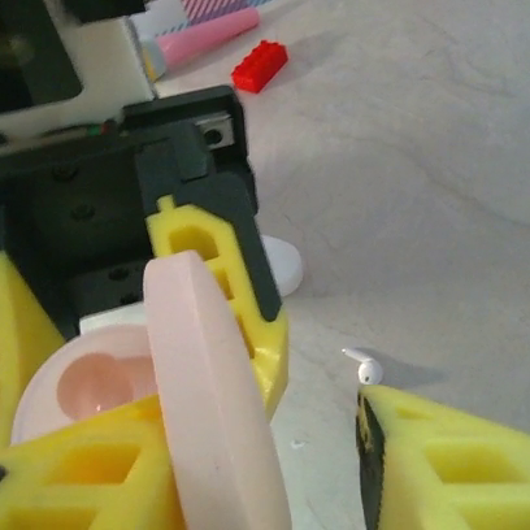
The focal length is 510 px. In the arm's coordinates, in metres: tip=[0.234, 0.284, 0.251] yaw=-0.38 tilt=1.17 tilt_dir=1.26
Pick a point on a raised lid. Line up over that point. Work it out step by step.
Raised lid: pixel (209, 400)
Spot straight below the gripper: (282, 412)
Error right in the picture ≈ -0.006 m
Error up in the picture ≈ -0.008 m (measured in the arm's xy plane; from this camera angle, the point appears above the landing spot)
Picture right, in the arm's axes = (cos(yaw), sin(yaw)) = (cos(-0.38), sin(-0.38)) = (0.929, -0.371)
Picture up, in the arm's axes = (-sin(yaw), cos(yaw)) = (0.371, 0.929)
Move = error right * picture right + error up * picture up = -0.006 * (0.929, -0.371) + (-0.008) * (0.371, 0.929) = (-0.009, -0.005) m
Goal = tip + move = (0.234, 0.284) + (-0.009, -0.005) = (0.225, 0.279) m
Distance to move = sqrt((-0.009)^2 + (-0.005)^2) = 0.010 m
Already lined up (within 0.02 m)? 0.010 < 0.02, so yes
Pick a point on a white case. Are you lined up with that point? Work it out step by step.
White case: pixel (283, 264)
Spot straight below the gripper: (282, 412)
Error right in the picture ≈ -0.032 m
Error up in the picture ≈ 0.183 m
Picture right, in the arm's axes = (cos(yaw), sin(yaw)) = (cos(-0.38), sin(-0.38)) = (0.929, -0.371)
Picture up, in the arm's axes = (-sin(yaw), cos(yaw)) = (0.371, 0.929)
Move = error right * picture right + error up * picture up = -0.032 * (0.929, -0.371) + 0.183 * (0.371, 0.929) = (0.038, 0.182) m
Goal = tip + move = (0.234, 0.284) + (0.038, 0.182) = (0.272, 0.466) m
Distance to move = sqrt(0.038^2 + 0.182^2) = 0.186 m
Lined up (within 0.02 m)? 0.186 >= 0.02, so no
